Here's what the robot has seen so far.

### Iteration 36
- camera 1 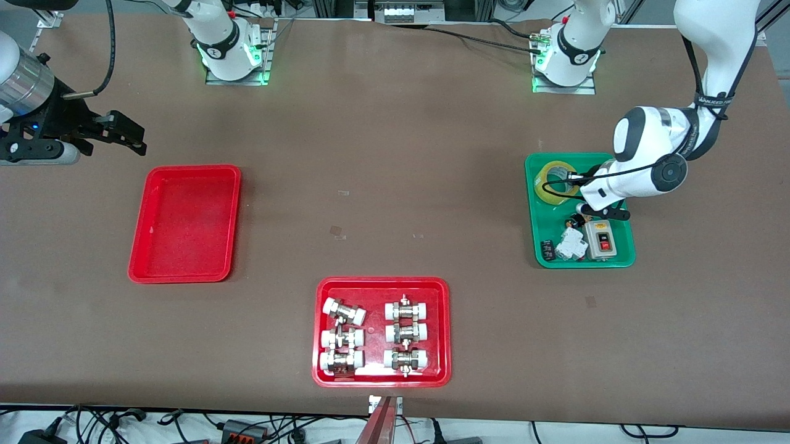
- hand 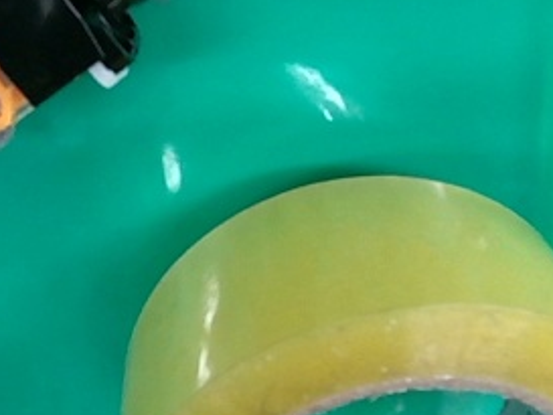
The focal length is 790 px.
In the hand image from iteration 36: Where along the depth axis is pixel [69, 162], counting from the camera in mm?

167 millimetres.

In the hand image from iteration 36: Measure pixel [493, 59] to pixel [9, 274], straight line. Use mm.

119 millimetres.


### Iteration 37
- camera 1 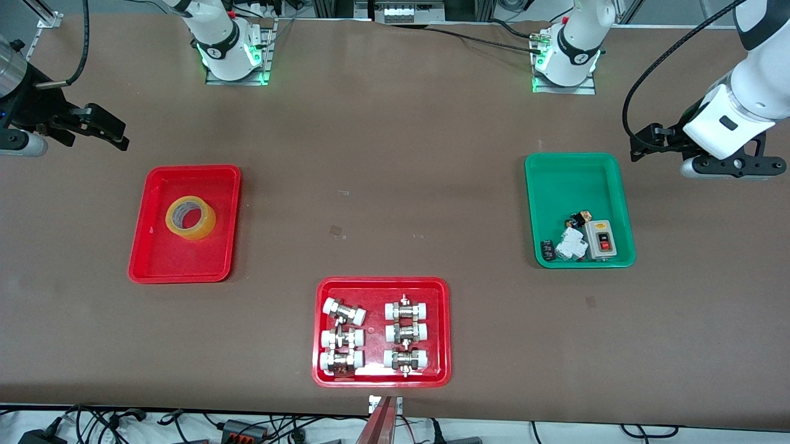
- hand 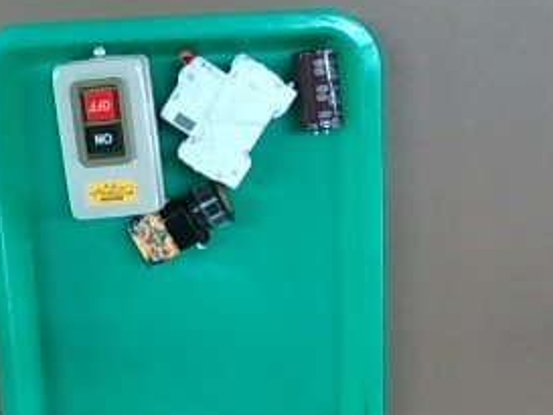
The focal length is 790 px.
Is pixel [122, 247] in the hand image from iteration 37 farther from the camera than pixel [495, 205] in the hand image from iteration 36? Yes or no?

Yes.

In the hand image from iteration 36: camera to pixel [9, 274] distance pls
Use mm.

176 millimetres.

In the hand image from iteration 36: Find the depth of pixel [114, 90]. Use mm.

162 millimetres.

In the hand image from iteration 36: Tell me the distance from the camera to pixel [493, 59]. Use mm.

177 millimetres.

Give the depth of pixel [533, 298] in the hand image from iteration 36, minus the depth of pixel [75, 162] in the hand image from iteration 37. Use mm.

-351 millimetres.

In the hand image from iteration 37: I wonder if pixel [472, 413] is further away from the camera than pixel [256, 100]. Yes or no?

Yes.

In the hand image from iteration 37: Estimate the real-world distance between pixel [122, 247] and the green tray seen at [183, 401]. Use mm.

122 millimetres.

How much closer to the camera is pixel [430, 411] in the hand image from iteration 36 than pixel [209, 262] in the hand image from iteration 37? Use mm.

333 millimetres.

